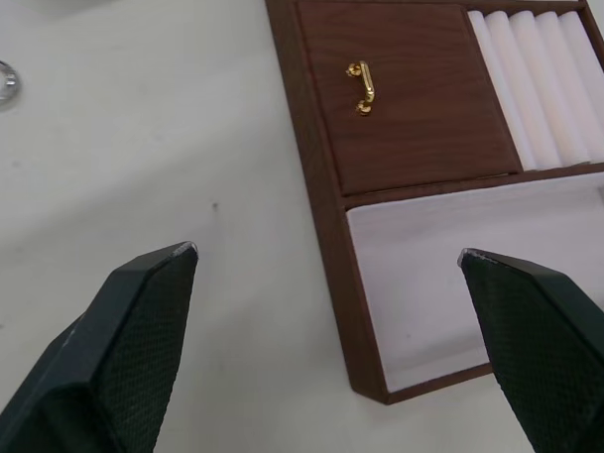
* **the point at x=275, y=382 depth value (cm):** 12.3
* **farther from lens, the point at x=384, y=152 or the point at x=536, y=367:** point at x=384, y=152
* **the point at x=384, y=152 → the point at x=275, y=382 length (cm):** 8.5
